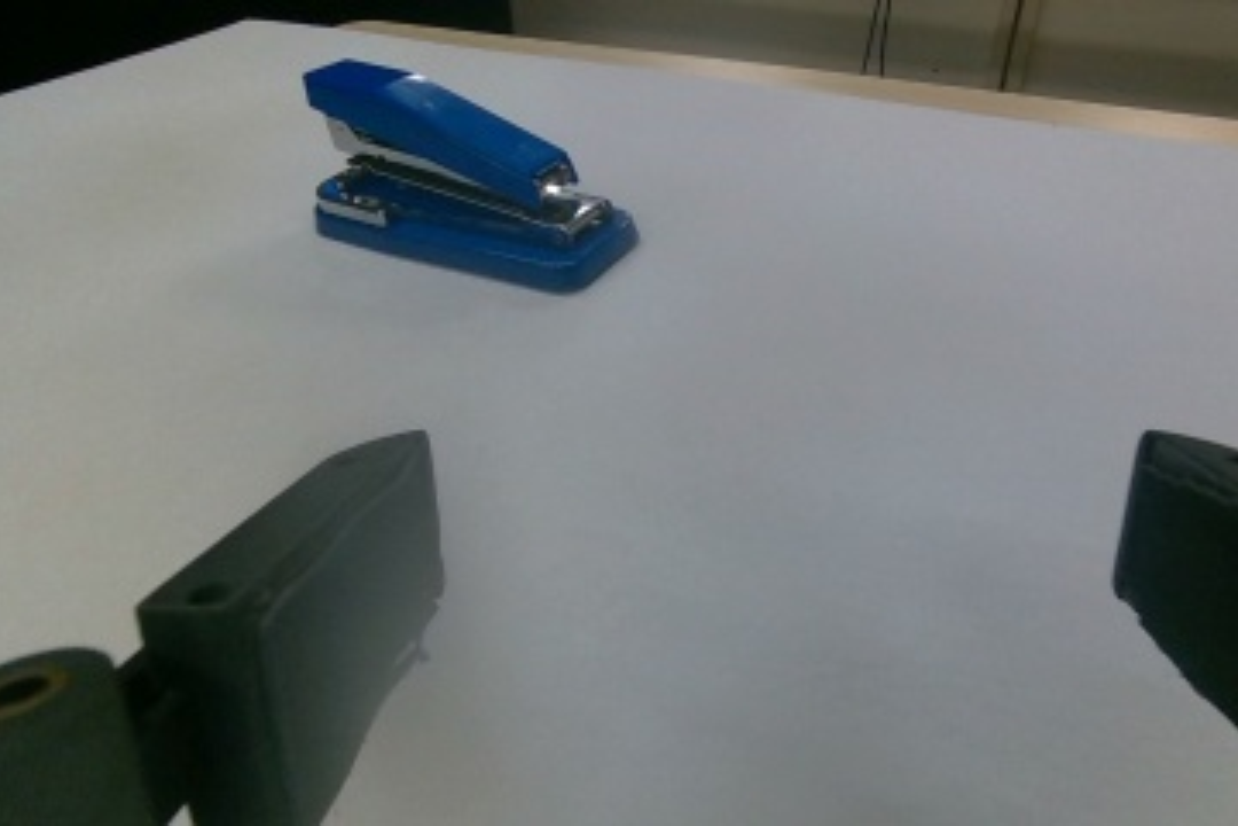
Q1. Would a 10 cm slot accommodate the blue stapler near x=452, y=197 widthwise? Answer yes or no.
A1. yes

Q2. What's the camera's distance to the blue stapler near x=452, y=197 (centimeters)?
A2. 28 cm

